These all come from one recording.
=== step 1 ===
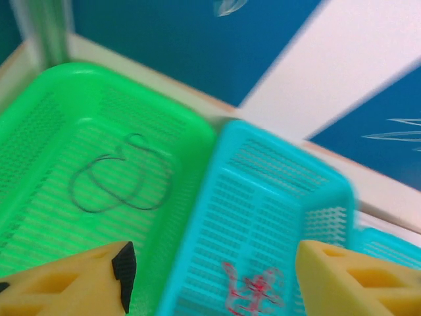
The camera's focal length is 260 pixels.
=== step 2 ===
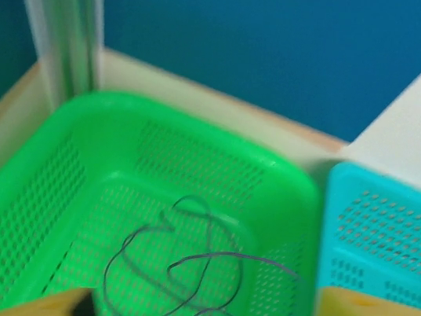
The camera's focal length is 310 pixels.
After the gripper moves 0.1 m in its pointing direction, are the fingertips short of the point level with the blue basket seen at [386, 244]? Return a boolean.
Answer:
true
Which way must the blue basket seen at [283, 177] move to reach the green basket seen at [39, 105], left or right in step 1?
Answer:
left
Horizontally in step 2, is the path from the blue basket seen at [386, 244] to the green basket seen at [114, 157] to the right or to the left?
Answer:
left
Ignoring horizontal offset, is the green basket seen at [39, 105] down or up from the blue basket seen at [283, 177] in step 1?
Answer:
up
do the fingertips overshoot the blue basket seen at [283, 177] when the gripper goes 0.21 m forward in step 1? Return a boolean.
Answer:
false
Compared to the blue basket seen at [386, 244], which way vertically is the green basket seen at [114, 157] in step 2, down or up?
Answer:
up
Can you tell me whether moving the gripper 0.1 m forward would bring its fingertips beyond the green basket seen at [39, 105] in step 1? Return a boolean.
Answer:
false
